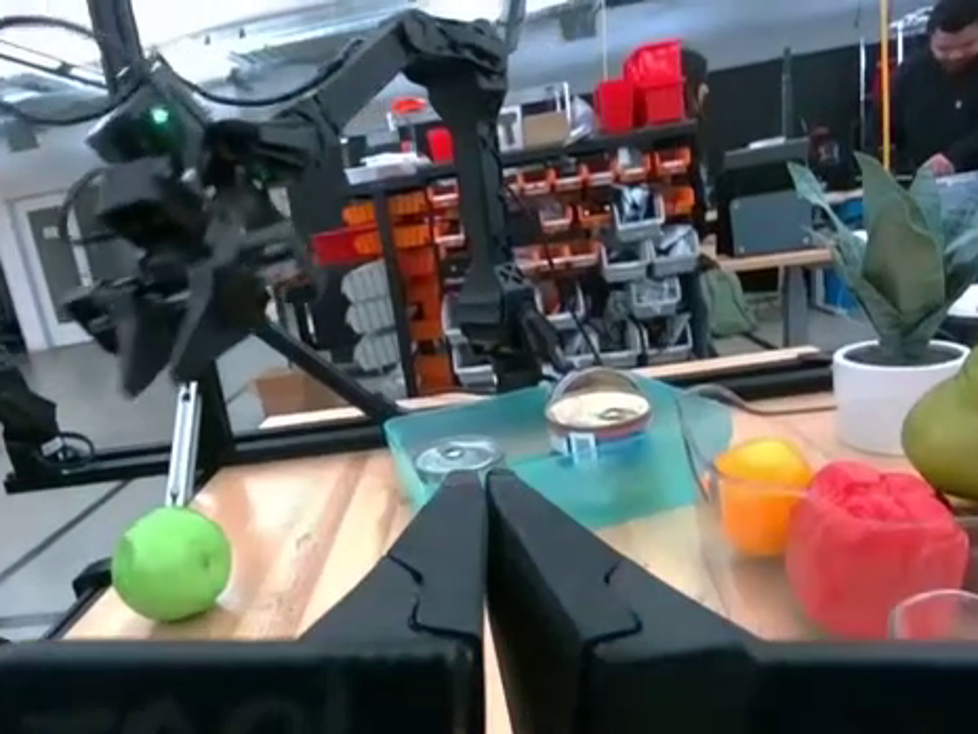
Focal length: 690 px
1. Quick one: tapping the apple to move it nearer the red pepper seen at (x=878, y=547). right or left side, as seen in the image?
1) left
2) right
1
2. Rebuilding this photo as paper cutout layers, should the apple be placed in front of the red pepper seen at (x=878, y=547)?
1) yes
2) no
2
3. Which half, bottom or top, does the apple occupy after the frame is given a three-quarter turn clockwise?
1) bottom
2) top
1
